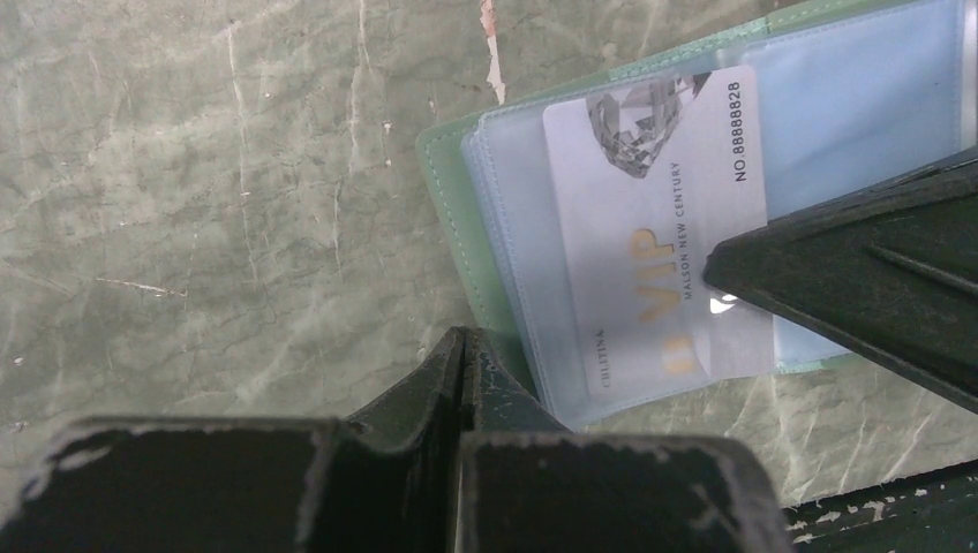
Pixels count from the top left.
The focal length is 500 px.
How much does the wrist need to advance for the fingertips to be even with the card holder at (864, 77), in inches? Roughly 1.9 inches
